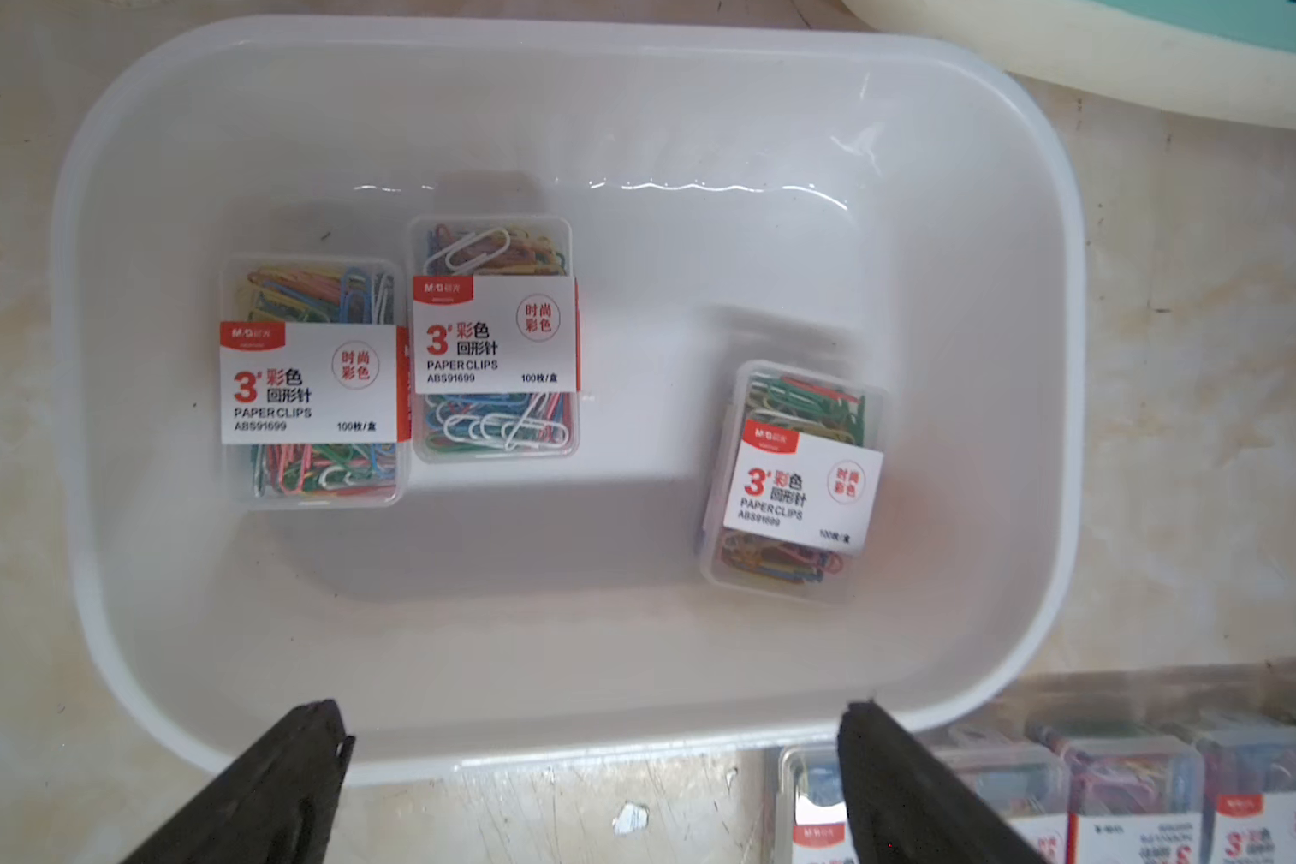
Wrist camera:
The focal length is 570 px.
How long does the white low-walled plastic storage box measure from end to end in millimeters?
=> 244 millimetres
